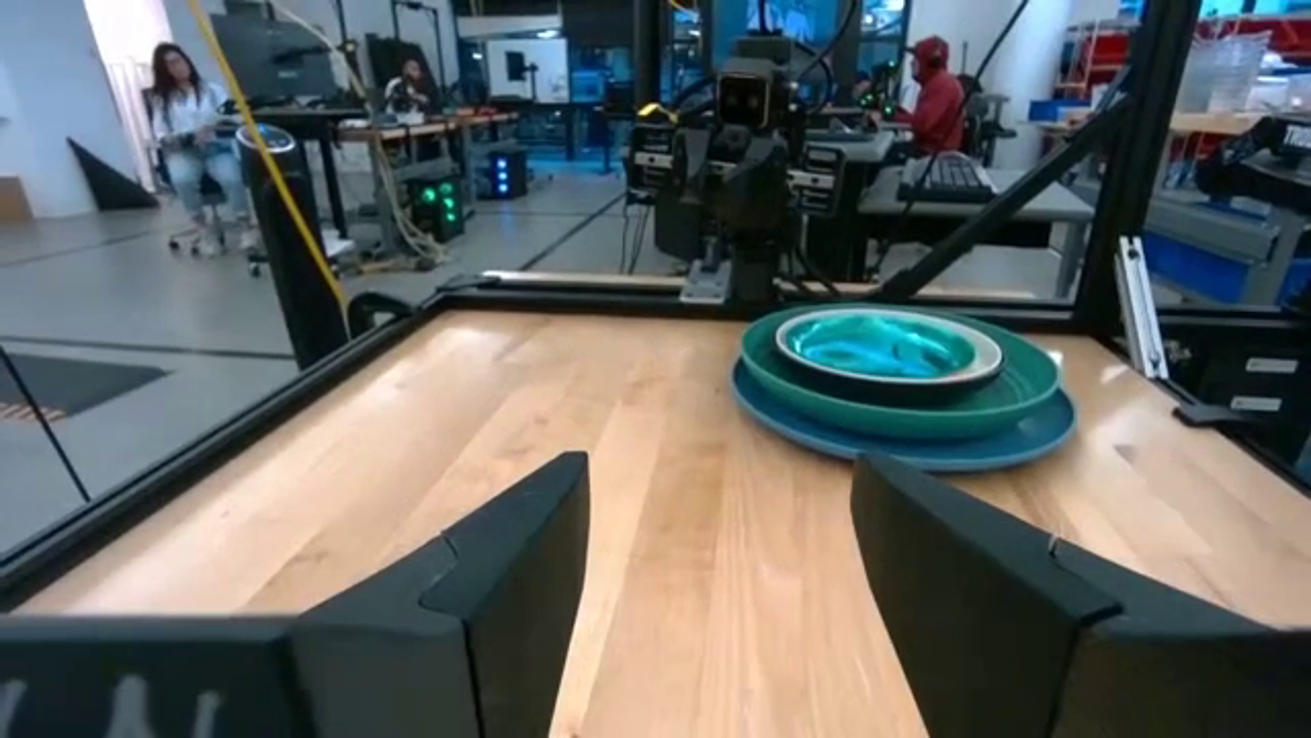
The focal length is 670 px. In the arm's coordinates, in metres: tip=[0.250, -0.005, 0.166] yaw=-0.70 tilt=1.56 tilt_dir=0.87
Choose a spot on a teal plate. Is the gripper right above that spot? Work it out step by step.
Teal plate: pixel (980, 413)
Where the gripper would land: below the image
Gap right in the image ≈ 0.210 m
Gap up in the image ≈ 0.322 m
Image right, in the arm's axes = (cos(yaw), sin(yaw)) = (cos(-0.70), sin(-0.70)) = (0.765, -0.644)
Image up, in the arm's axes = (-sin(yaw), cos(yaw)) = (0.644, 0.765)
Move = gap right * image right + gap up * image up = 0.210 * (0.765, -0.644) + 0.322 * (0.644, 0.765) = (0.368, 0.111) m
New position = tip + move = (0.250, -0.005) + (0.368, 0.111) = (0.618, 0.106) m
Distance to move = sqrt(0.368^2 + 0.111^2) = 0.384 m
Lined up (within 0.02 m)? 0.384 >= 0.02, so no
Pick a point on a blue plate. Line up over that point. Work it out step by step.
Blue plate: pixel (1021, 443)
Where the gripper would land: below the image
Gap right in the image ≈ 0.241 m
Gap up in the image ≈ 0.318 m
Image right, in the arm's axes = (cos(yaw), sin(yaw)) = (cos(-0.70), sin(-0.70)) = (0.765, -0.644)
Image up, in the arm's axes = (-sin(yaw), cos(yaw)) = (0.644, 0.765)
Move = gap right * image right + gap up * image up = 0.241 * (0.765, -0.644) + 0.318 * (0.644, 0.765) = (0.389, 0.088) m
New position = tip + move = (0.250, -0.005) + (0.389, 0.088) = (0.639, 0.083) m
Distance to move = sqrt(0.389^2 + 0.088^2) = 0.399 m
Lined up before moving (within 0.02 m)? 0.399 >= 0.02, so no
